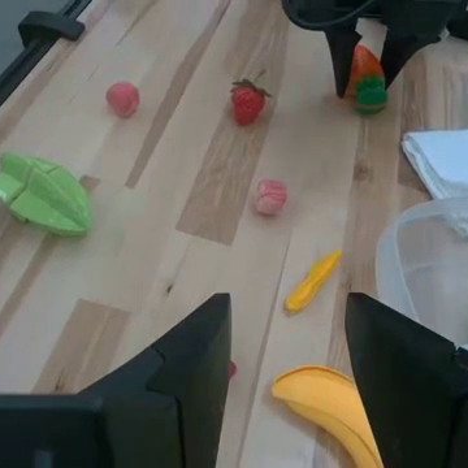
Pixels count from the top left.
What's the left-right separation from the fingertips to the carrot?
A) 0.107 m to the right B) 0.107 m to the left
Answer: A) 0.107 m to the right
need to line the fingers up with the yellow banana, which way, left or right?
A) right B) left
Answer: A) right
Forward distance along the approach axis, fingertips to the yellow banana?
A) 0.110 m B) 0.023 m C) 0.238 m D) 0.051 m
Answer: A) 0.110 m
Estimate the vertical offset, in the gripper frame, from the end-effector axis to the carrot.
A) 0.064 m down B) 0.064 m up
Answer: B) 0.064 m up
Distance the end effector must still advance to draw even with the carrot?
A) 0.366 m B) 0.201 m C) 0.110 m
Answer: A) 0.366 m
Tell me whether the hand should shift up or down, as the wrist camera sees it, to point at the yellow banana.
A) up B) down
Answer: B) down
